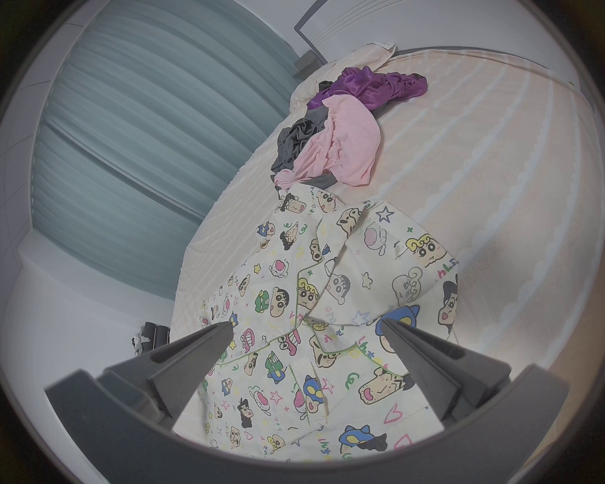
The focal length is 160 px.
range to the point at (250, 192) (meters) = 0.68
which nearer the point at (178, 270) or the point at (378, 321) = point at (378, 321)
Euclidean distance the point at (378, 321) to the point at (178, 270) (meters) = 2.35
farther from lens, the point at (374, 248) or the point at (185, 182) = point at (185, 182)
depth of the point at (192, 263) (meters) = 0.93
